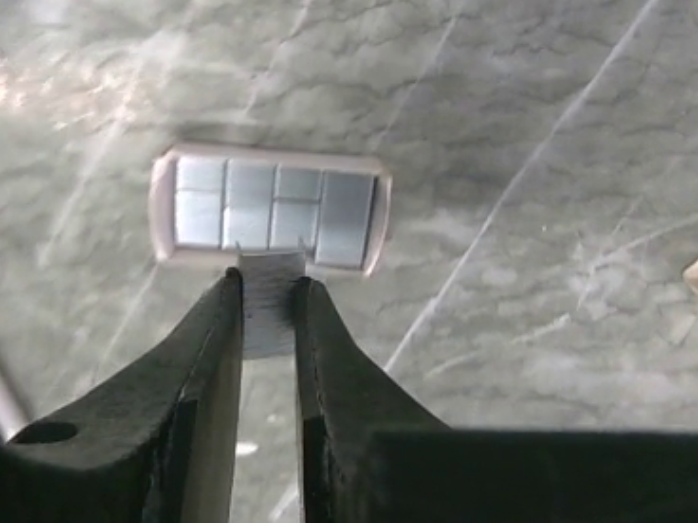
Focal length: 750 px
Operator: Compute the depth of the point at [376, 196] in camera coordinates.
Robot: 19.9 cm
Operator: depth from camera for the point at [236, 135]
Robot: 19.3 cm
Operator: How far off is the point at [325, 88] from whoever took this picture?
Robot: 18.9 cm
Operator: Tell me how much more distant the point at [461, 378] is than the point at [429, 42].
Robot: 5.2 cm
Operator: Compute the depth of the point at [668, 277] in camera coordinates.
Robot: 22.6 cm
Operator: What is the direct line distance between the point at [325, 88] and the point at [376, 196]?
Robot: 3.2 cm
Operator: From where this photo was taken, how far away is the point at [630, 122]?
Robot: 20.1 cm
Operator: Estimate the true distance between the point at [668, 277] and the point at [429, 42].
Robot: 10.2 cm
